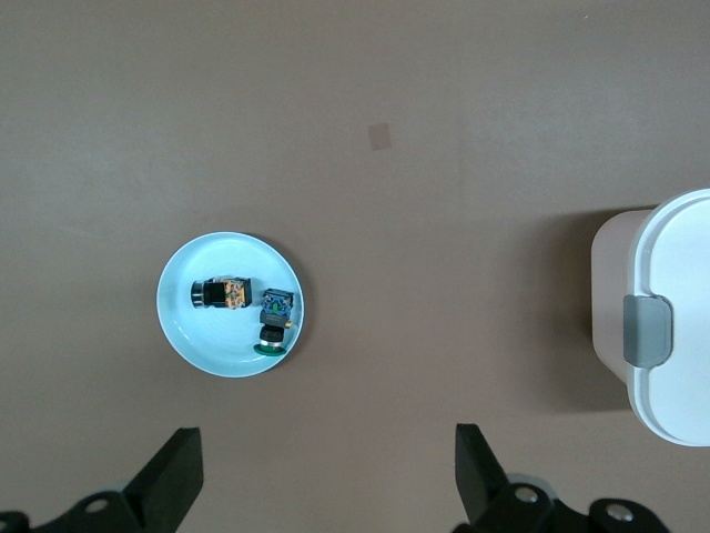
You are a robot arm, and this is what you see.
Q1. Swinging the camera left or right: which one points it more away from the orange switch at pixel (219, 293)?
(A) right
(B) left
A1. A

Q2. Which way should the orange switch at pixel (219, 293) slide to reach the nearer side edge of the photo, left or right?
(A) left
(B) right
A2. A

